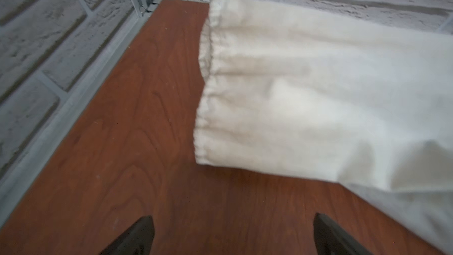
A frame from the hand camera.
how far r the fingers from the hem located at (205, 87)
About 11 centimetres

